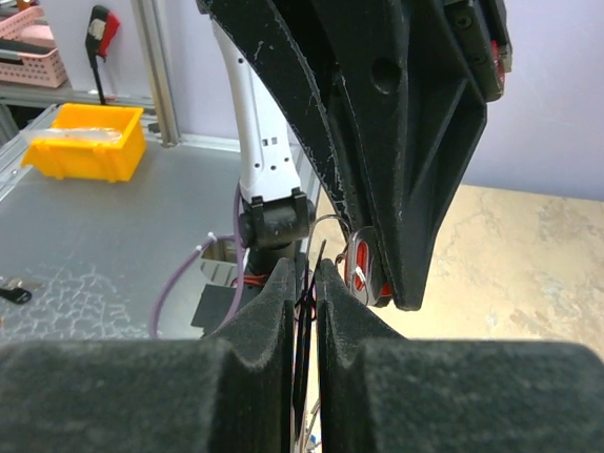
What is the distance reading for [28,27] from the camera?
1079mm

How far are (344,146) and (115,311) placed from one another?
508mm

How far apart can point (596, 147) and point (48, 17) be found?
1.075m

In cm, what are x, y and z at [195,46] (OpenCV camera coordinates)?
(-18.2, -30.7, 70.2)

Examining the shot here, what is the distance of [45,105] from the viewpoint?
0.994 meters

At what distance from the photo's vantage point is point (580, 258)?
63.1 centimetres

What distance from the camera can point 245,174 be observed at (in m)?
0.468

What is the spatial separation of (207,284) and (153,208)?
7.43 inches

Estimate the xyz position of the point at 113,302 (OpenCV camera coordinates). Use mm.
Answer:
(-251, 101, 552)

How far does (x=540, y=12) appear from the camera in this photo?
1.881 feet

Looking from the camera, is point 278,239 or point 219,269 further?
point 219,269

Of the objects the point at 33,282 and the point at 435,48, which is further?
the point at 33,282

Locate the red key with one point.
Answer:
(362,264)

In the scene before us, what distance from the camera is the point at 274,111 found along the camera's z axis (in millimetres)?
438

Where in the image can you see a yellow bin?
[100,160]

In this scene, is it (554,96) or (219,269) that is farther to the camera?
(554,96)

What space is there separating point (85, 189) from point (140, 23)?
28.8cm

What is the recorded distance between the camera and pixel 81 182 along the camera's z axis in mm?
721

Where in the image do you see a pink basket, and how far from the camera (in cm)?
(14, 53), 94.8 cm

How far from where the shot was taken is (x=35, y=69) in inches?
37.86
